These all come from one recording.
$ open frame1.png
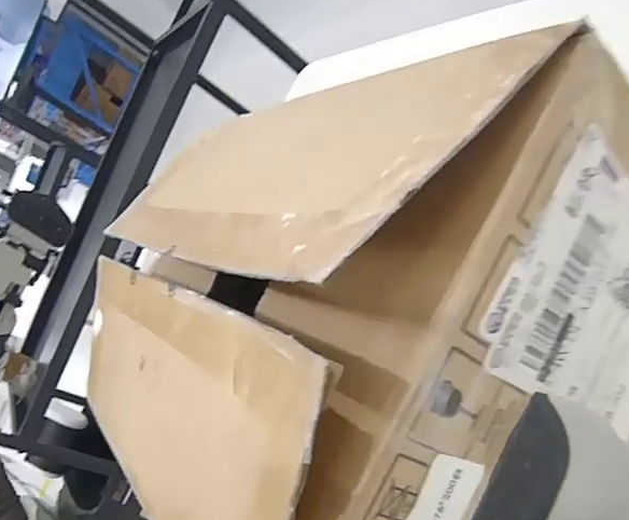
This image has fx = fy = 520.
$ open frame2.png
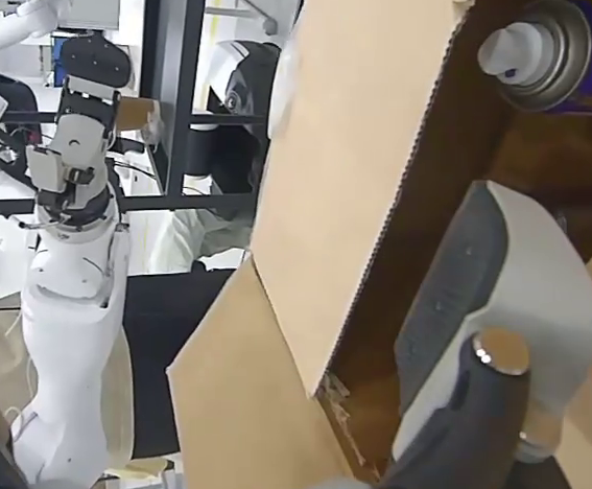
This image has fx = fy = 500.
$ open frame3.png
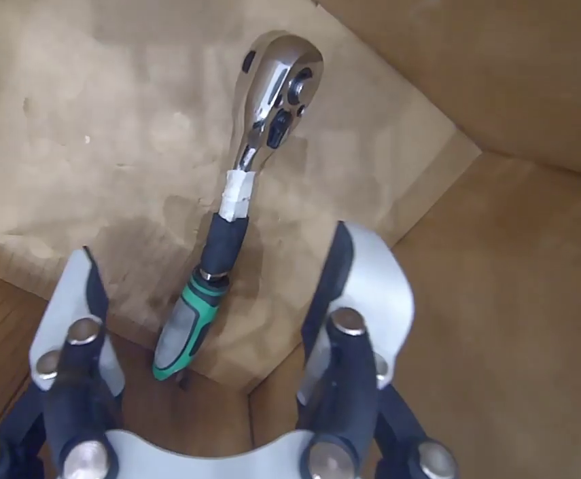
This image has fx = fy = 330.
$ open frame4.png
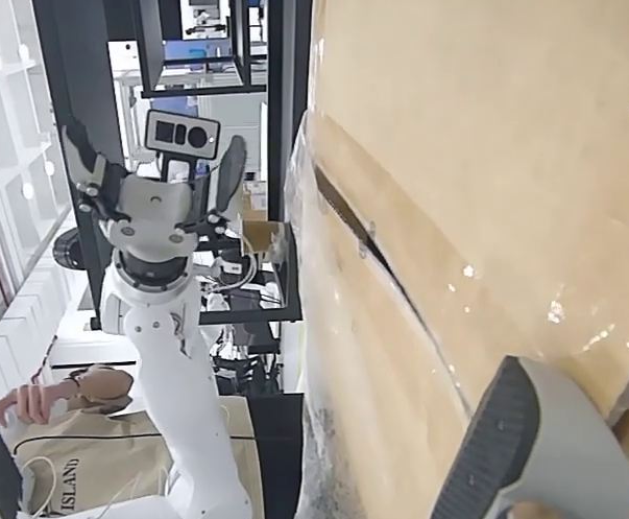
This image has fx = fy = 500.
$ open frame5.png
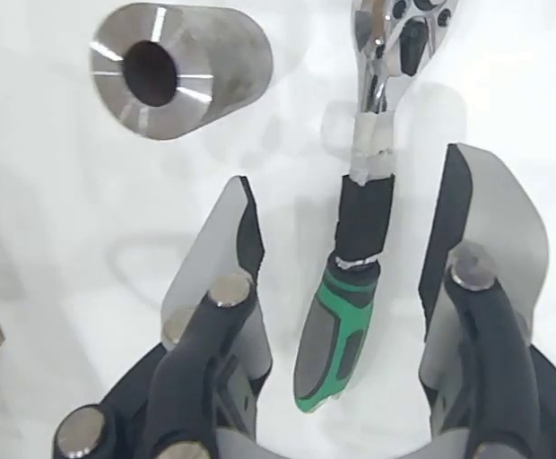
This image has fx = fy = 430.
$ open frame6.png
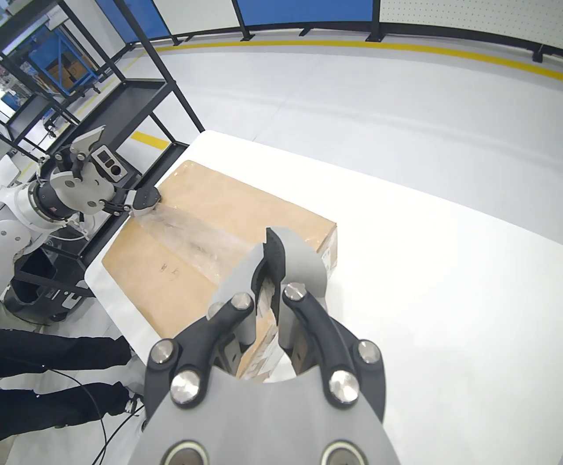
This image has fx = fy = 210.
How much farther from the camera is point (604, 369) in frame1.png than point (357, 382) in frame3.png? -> 0.147m
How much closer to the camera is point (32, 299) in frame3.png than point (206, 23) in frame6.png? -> 2.078m
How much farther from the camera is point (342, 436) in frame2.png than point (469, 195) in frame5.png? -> 0.150m
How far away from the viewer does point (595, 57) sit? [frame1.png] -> Roughly 0.181m
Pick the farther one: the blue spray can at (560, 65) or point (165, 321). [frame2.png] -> Point (165, 321)
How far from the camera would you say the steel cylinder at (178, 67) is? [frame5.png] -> Roughly 0.123m
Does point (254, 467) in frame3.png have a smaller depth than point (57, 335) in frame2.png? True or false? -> True
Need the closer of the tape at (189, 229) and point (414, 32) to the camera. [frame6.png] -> The tape at (189, 229)
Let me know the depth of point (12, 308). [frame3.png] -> Roughly 0.170m
